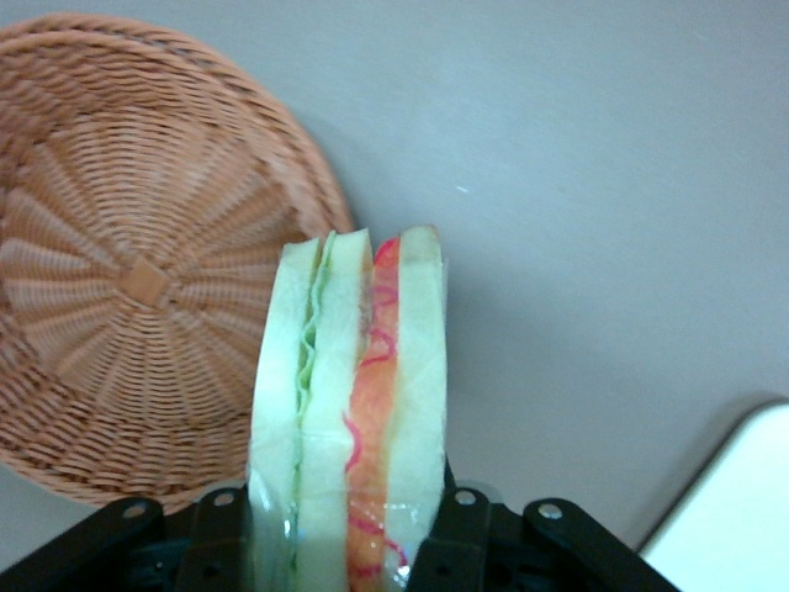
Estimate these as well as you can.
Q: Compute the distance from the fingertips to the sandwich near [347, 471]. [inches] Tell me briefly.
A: About 2.3 in.
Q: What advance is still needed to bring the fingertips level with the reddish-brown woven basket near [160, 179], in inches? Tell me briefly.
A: Roughly 6.1 in.
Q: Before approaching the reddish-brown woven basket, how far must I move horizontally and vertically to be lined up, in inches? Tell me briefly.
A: About 5.3 in to the left and 4.1 in up.
